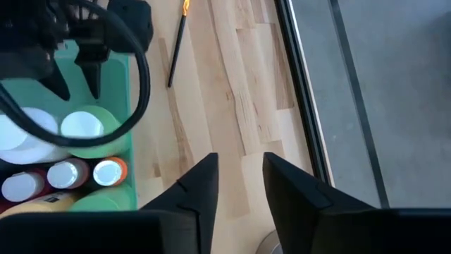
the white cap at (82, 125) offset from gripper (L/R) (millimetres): 126 to the left
